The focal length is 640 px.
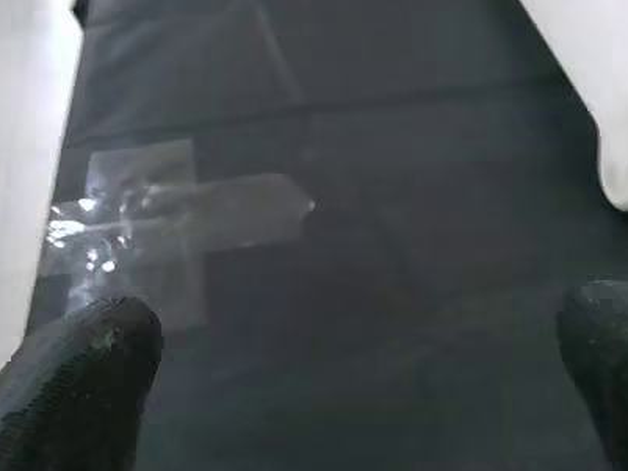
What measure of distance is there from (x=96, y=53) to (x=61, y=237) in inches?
8.61

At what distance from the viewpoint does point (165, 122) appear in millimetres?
385

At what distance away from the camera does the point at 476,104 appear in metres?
0.39

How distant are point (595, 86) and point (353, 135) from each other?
128 mm

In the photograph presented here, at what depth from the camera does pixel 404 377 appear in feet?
0.75

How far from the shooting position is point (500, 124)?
369 millimetres

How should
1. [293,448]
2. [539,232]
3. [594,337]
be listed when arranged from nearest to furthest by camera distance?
[594,337], [293,448], [539,232]

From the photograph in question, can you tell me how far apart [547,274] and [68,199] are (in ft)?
0.76

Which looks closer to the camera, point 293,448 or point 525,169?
point 293,448

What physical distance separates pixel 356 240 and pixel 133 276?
0.10 metres

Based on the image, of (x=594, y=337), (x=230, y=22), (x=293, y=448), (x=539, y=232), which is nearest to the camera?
(x=594, y=337)

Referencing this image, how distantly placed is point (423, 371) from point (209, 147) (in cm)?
18.9

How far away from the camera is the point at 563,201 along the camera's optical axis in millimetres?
304

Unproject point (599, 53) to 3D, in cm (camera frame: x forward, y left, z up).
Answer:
(32.6, -14.6, 9.2)

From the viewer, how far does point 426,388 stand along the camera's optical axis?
22.4cm

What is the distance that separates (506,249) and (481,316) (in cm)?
4.3

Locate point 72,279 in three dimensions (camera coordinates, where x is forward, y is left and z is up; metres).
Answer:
(0.276, 0.102, -0.019)

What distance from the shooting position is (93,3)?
0.55 m

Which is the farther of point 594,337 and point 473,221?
point 473,221

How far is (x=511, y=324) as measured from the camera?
9.66 inches

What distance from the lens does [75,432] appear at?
2.90 inches

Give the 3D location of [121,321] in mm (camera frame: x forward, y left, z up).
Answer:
(90, 26, -12)

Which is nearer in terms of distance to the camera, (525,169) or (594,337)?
(594,337)
